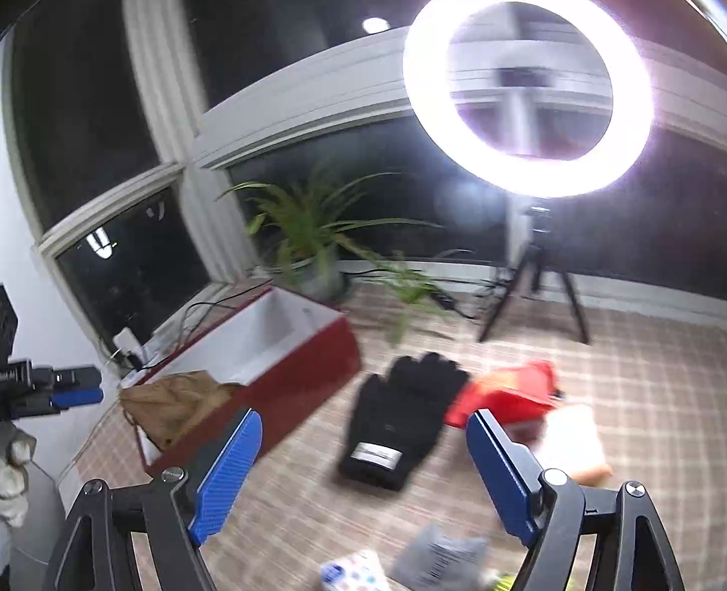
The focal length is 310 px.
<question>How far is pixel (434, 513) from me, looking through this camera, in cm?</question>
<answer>23.3 centimeters</answer>
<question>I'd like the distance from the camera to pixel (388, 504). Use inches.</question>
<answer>9.9 inches</answer>
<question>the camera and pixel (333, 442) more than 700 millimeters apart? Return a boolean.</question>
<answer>false</answer>
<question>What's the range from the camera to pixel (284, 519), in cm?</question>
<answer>24.8 centimeters</answer>
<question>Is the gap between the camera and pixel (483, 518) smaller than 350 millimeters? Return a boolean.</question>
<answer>true</answer>
